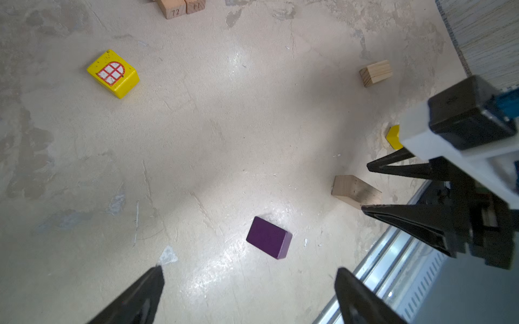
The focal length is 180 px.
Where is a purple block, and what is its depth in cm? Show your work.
Position in the image: (269, 237)
Opposite edges: (263, 251), (275, 225)
Size in pixels = √((275 − 263)² + (251 − 225)²) = 29 px
Physical size ≈ 3.1 cm
Depth = focal length × physical size ÷ size in pixels = 180 × 3.1 ÷ 29 = 19.2 cm
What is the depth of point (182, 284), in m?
0.189
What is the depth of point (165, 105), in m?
0.202
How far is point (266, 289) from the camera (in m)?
0.218
